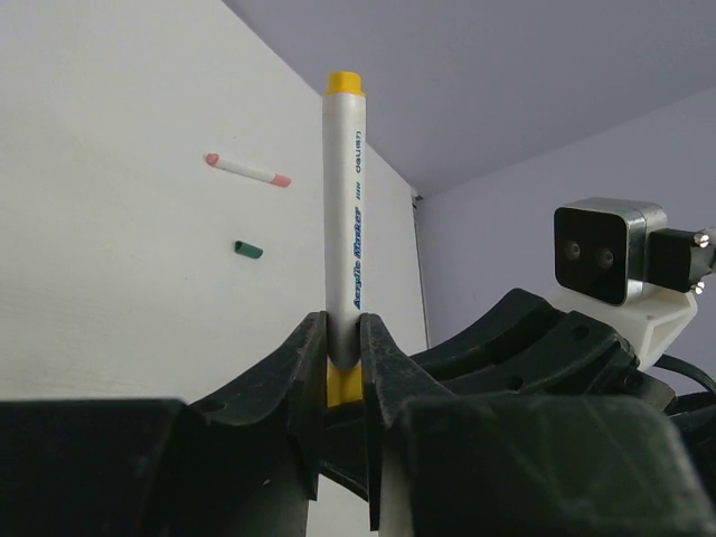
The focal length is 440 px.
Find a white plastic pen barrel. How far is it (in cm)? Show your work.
Location: (344, 97)
Edges: (343, 72), (348, 368)
Apparent size = √((348 − 343)² + (368 − 72)²) = 296 px
Actual size ≈ 9.3 cm
Distance = focal length × actual size / apparent size = 440 × 9.3 / 296 = 13.8 cm
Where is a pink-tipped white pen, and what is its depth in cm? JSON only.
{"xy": [215, 161], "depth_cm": 45.4}
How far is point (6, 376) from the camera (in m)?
0.266
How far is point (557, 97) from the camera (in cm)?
68.9
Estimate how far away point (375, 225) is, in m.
0.732
